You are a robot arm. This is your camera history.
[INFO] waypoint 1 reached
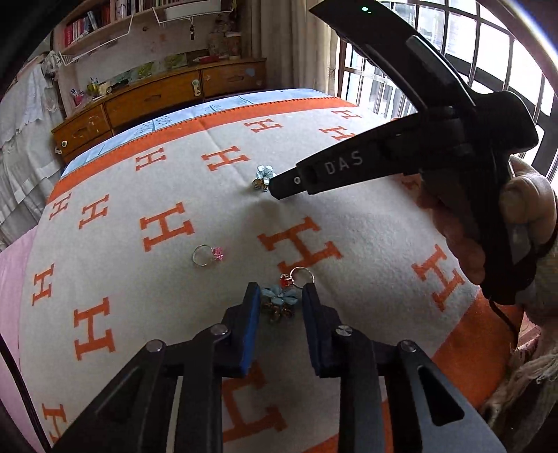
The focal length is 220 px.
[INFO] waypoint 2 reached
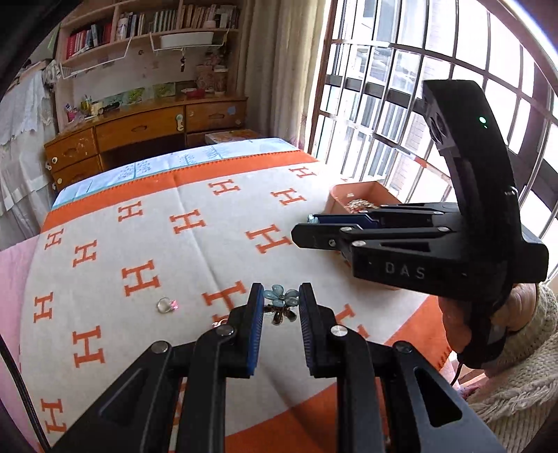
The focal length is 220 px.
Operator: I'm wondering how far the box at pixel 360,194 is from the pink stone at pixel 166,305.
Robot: roughly 13.5 inches
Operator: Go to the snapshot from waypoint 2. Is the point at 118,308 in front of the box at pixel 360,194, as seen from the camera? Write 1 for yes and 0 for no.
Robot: 1
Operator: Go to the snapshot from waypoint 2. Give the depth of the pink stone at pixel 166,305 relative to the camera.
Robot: roughly 7.6 inches
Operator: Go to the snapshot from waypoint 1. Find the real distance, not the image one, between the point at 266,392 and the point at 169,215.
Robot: roughly 6.3 inches
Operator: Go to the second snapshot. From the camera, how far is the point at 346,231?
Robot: roughly 5.0 inches
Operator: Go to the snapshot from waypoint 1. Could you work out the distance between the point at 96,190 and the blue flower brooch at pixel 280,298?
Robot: roughly 10.9 inches
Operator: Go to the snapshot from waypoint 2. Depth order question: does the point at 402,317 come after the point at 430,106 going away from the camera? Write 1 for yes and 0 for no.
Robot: 1
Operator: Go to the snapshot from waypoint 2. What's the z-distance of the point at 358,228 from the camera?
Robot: roughly 5.1 inches
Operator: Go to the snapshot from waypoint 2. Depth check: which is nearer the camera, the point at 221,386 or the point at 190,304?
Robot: the point at 221,386
